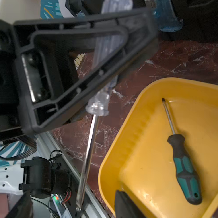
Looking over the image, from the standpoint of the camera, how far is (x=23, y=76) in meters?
0.08

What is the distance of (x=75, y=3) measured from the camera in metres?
0.42

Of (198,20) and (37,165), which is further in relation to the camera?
(37,165)

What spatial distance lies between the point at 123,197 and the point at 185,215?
0.24m

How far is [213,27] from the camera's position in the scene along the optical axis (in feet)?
0.99

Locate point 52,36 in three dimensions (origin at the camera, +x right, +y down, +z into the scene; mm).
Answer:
(-34, -40, 85)

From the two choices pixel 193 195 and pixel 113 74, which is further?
pixel 193 195

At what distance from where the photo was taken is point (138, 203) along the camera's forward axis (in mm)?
314

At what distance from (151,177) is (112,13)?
0.986 ft

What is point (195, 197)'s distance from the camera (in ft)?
0.83

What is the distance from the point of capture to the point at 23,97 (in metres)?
0.08

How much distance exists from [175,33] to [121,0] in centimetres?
30.5

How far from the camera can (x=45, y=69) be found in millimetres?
86

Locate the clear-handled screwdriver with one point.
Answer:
(97,104)

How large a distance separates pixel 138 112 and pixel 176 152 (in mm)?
91

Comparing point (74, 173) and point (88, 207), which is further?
point (74, 173)

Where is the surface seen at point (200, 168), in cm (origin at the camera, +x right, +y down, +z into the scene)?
(14.2, 9.1, 28.4)

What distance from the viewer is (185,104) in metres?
0.33
